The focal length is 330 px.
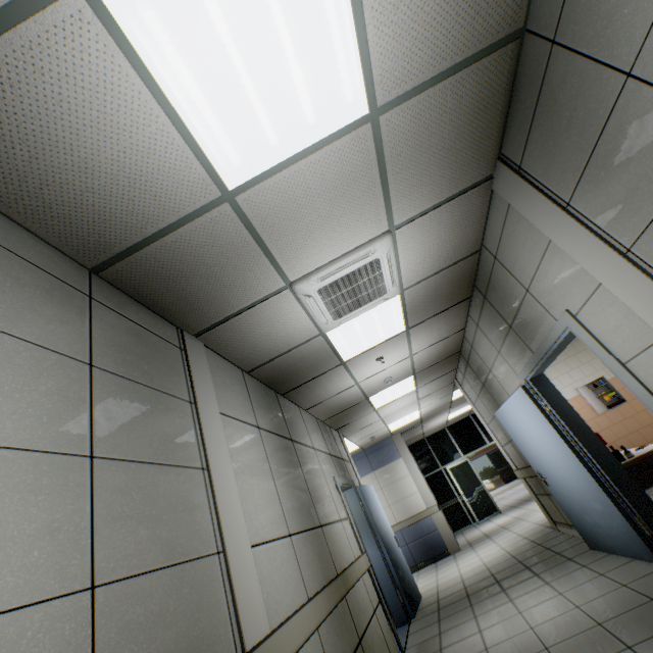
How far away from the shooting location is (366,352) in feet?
15.1

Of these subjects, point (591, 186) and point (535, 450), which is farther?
point (535, 450)

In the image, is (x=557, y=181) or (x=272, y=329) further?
(x=272, y=329)

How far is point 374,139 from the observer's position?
2096mm

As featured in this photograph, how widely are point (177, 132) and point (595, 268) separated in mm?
2742

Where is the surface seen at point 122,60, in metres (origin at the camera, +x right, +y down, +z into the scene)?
(-0.85, -1.11, 1.36)

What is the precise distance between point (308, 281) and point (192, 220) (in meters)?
1.09

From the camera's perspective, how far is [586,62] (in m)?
1.70

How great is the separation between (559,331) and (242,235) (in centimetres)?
290

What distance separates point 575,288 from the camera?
2572mm

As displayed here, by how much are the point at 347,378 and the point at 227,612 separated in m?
3.52

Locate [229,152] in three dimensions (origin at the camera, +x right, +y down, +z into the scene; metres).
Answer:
(-0.54, -0.96, 1.80)

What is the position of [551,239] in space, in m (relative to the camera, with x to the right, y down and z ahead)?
(1.73, -0.67, 2.51)

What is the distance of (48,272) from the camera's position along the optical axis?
1.73m

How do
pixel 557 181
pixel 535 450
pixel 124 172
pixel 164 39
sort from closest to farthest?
pixel 164 39 < pixel 124 172 < pixel 557 181 < pixel 535 450

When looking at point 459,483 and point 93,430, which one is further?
point 459,483

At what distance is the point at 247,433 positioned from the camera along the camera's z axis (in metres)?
3.03

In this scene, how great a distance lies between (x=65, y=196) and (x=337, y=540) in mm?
4141

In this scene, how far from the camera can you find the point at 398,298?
12.3ft

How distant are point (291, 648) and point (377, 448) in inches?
337

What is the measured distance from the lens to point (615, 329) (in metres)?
2.40

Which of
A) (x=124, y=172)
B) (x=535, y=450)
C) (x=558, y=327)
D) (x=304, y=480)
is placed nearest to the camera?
(x=124, y=172)

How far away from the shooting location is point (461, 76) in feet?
6.48
